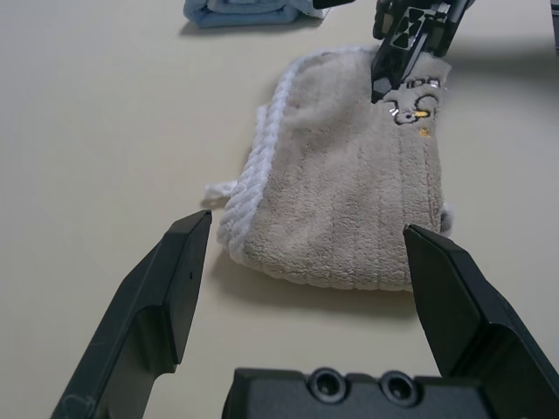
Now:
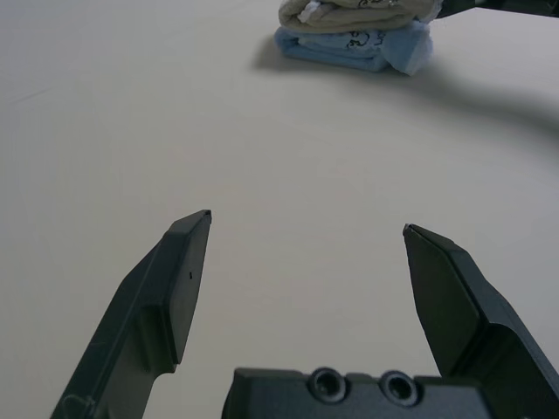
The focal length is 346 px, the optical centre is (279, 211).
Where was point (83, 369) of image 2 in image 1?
on the gripper
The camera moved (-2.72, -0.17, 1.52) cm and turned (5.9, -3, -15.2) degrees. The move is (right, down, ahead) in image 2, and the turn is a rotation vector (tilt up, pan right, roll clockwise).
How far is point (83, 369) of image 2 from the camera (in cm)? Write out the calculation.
Match in image 1: it moves with the camera, so can't triangulate
Depth by eye: about 6.3 cm
